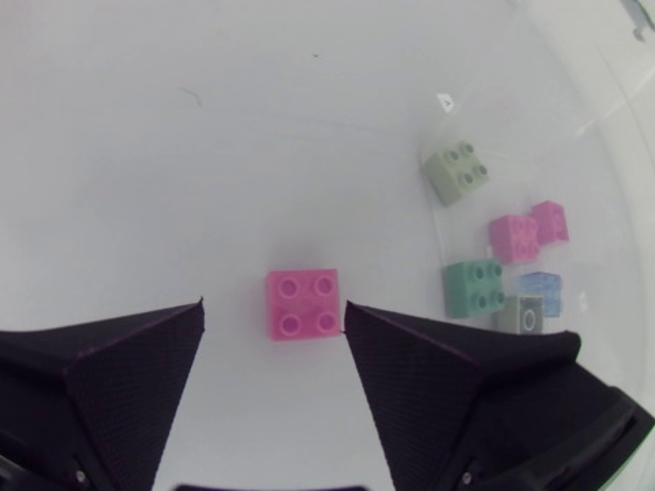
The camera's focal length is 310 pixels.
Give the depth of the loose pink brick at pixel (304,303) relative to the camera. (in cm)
Roughly 13.5 cm.

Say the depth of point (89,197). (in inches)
Roughly 5.2 in.

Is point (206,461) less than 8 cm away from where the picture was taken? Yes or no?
No.

